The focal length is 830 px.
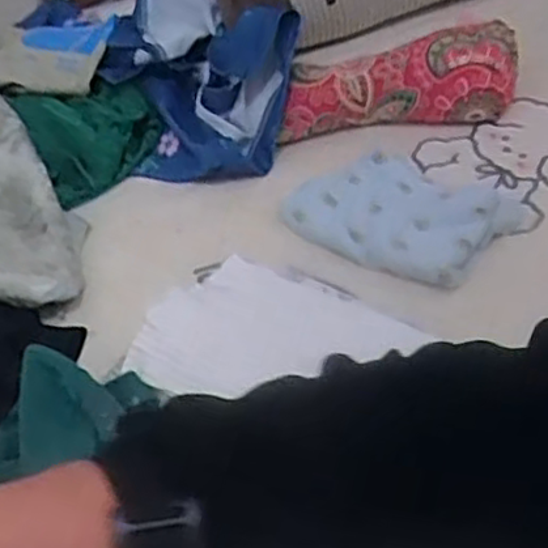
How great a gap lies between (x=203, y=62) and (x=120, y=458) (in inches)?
27.50

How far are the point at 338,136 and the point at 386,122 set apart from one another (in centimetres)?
5.5

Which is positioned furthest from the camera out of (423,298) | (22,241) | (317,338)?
(22,241)

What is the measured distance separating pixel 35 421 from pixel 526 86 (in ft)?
2.44

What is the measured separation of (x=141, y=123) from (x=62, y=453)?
1.507ft

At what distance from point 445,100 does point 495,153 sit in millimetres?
80

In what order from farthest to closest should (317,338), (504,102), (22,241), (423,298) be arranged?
(504,102) > (22,241) > (423,298) > (317,338)

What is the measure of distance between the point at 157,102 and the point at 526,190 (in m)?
0.42

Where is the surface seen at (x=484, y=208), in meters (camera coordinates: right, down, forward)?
(0.189, -0.059, 0.735)

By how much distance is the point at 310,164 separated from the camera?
2.940 ft

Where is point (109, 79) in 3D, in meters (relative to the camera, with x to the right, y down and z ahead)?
(-0.187, -0.223, 0.985)

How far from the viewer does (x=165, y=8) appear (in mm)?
1024

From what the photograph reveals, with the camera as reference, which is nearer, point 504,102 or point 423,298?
point 423,298

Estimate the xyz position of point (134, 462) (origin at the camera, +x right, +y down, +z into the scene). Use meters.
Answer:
(-0.058, 0.078, 0.350)

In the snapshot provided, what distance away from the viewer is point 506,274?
72.5 cm

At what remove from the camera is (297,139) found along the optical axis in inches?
36.42

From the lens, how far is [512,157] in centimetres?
84.3

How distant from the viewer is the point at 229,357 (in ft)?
2.12

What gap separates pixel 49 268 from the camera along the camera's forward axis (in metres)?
0.78

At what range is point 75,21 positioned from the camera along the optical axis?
1097 mm

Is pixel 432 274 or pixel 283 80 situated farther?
pixel 283 80

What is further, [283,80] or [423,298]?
[283,80]

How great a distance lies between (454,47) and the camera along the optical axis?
87.4 cm
